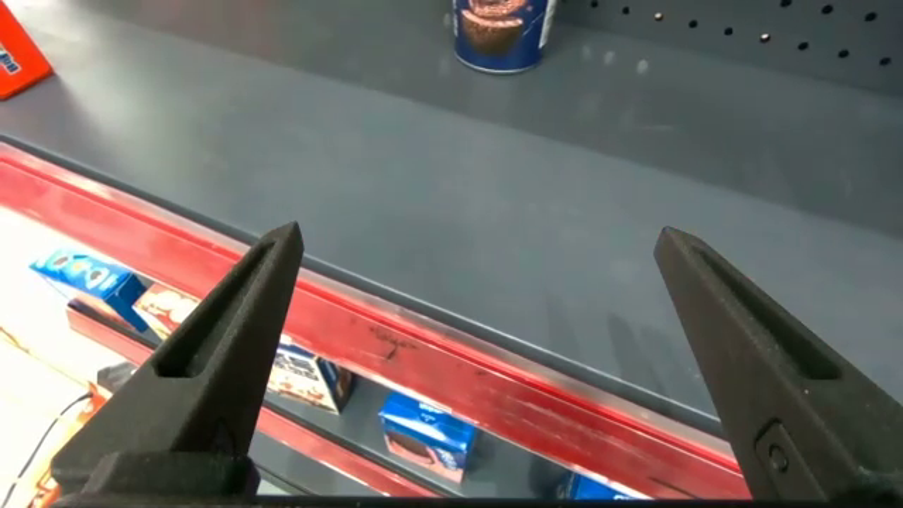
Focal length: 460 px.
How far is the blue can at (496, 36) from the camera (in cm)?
30.3
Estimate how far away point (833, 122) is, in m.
0.273
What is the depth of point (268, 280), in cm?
10.0
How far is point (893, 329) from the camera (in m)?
0.196
